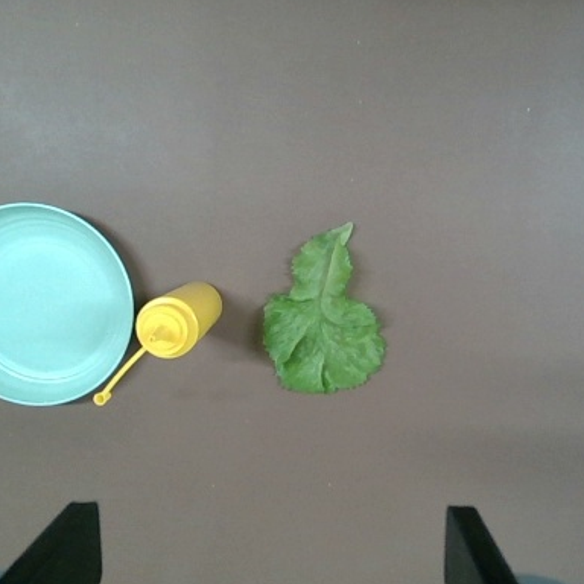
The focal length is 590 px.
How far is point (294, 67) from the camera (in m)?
0.553
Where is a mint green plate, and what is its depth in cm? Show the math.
Pixel: (31, 288)
Opposite edges: (31, 204), (31, 405)
Size in the image = 405 − 204 = 201 px
True size ≈ 19.7 cm
Depth = focal length × true size / size in the image = 590 × 19.7 / 201 = 57.8 cm
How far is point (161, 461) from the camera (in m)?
0.614
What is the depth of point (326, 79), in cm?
55.4
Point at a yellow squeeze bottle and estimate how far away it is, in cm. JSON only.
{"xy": [177, 318], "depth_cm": 43.9}
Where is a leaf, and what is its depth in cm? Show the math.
Pixel: (321, 336)
Opposite edges: (299, 253), (338, 389)
Size in the image = √((338 − 299)² + (389 − 253)²) = 141 px
True size ≈ 14.1 cm
Depth = focal length × true size / size in the image = 590 × 14.1 / 141 = 59.0 cm
